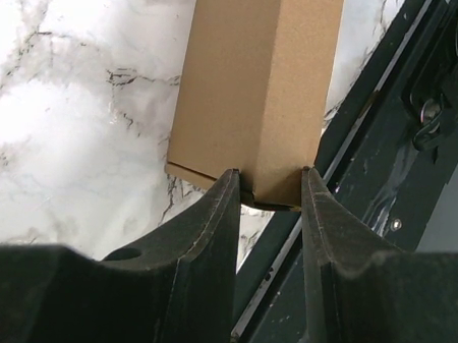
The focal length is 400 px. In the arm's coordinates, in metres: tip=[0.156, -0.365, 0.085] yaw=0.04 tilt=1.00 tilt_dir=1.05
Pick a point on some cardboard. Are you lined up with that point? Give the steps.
Cardboard: pixel (270, 0)
Where the gripper would land if it went straight down: (270, 177)
Gap right in the image ≈ 0.002 m
Gap up in the image ≈ 0.066 m
Image right, in the arm's axes = (cos(yaw), sin(yaw)) = (cos(0.04), sin(0.04)) = (0.999, 0.040)
Image up, in the arm's axes = (-sin(yaw), cos(yaw)) = (-0.040, 0.999)
Move = gap right × image right + gap up × image up = 0.002 × (0.999, 0.040) + 0.066 × (-0.040, 0.999) = (-0.001, 0.066) m
Goal = tip + move = (0.156, -0.365) + (-0.001, 0.066) = (0.155, -0.299) m
Length of the move = √((-0.001)² + 0.066²) = 0.066 m
Lined up (within 0.02 m)? 0.066 ≥ 0.02, so no
